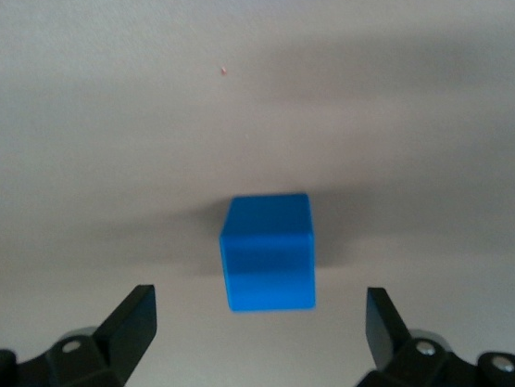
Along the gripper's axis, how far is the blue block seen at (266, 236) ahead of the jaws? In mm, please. 23 mm.
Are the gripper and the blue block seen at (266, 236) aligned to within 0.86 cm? Nope.
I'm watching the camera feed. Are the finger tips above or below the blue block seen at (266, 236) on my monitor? Below.
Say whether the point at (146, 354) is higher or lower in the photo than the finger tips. Lower.
